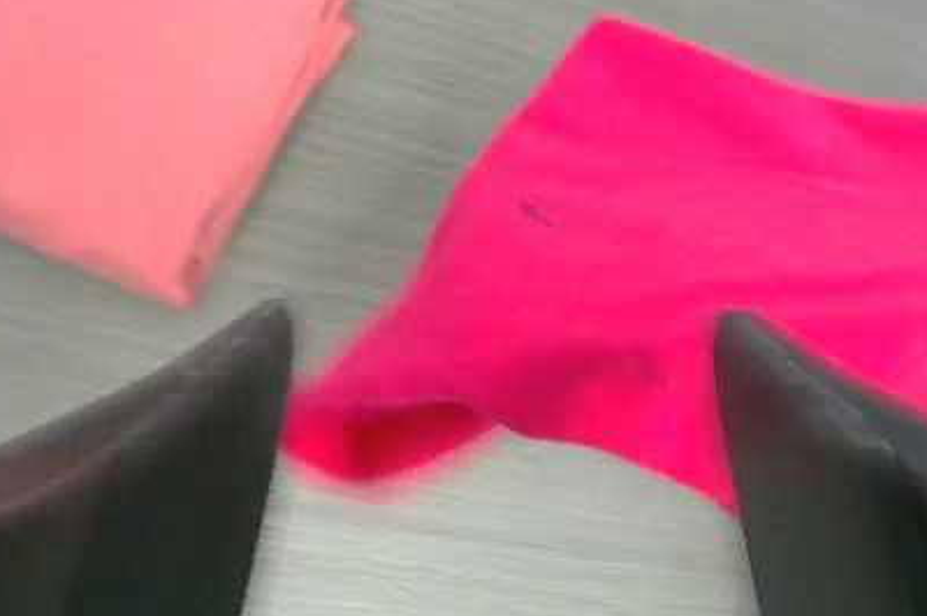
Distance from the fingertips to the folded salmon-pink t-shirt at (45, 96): 39.3cm.
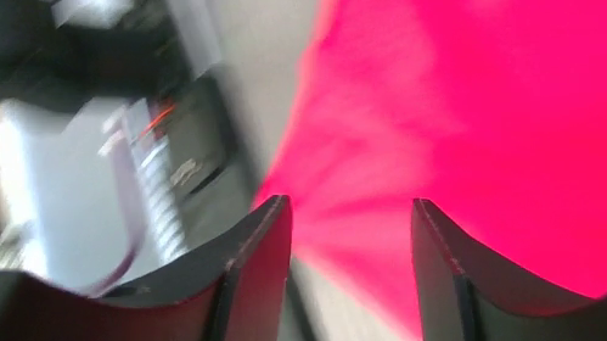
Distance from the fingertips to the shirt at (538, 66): 9.1cm.
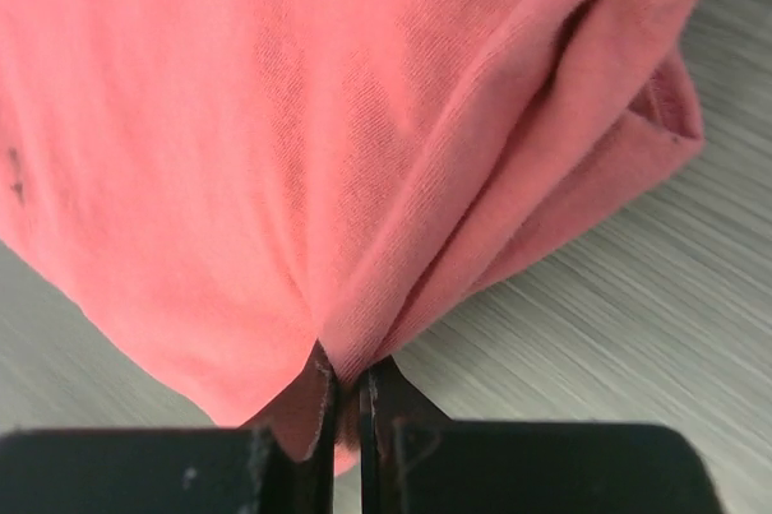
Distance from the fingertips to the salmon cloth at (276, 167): 6.2cm.
